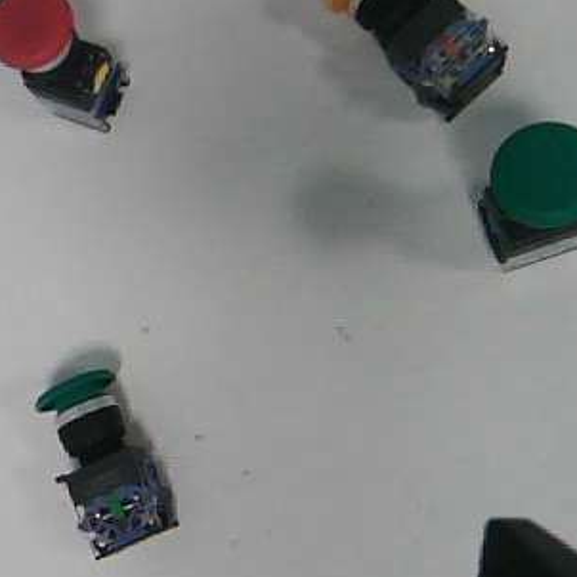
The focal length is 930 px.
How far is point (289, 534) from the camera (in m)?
0.41
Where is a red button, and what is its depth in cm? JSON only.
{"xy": [31, 23], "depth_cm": 39.4}
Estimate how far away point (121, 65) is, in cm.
46.4
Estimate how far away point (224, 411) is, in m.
0.42
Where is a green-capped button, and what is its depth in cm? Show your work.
Position in the image: (549, 170)
Edges: (547, 123), (547, 226)
Apparent span = 226 - 123 = 103 px
Real span ≈ 3.7 cm
Depth = focal length * real span / apparent span = 930 * 3.7 / 103 = 33.4 cm
